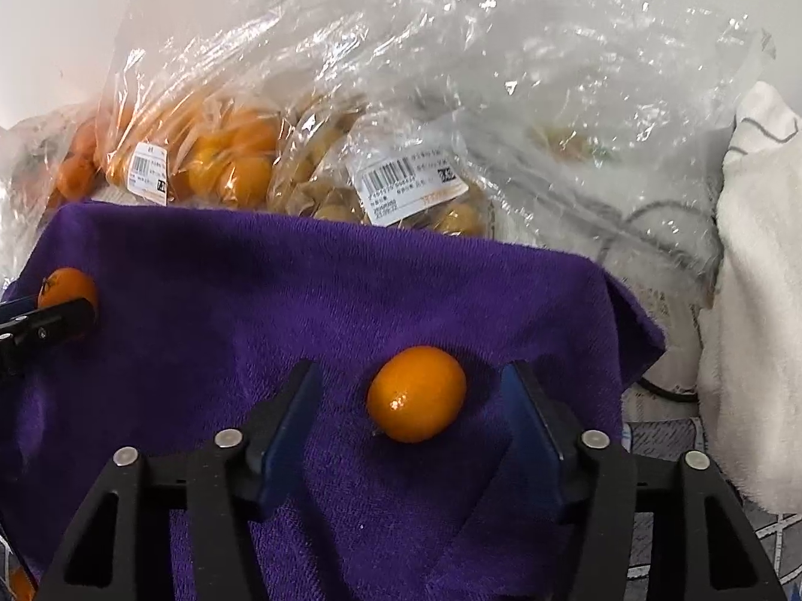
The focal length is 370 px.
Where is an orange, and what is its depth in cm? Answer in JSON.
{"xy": [415, 395], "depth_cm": 11.5}
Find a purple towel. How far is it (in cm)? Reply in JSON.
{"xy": [396, 541], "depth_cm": 10.7}
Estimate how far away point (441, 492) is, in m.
0.117
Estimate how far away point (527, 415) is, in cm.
8.5
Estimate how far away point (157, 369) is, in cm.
14.3
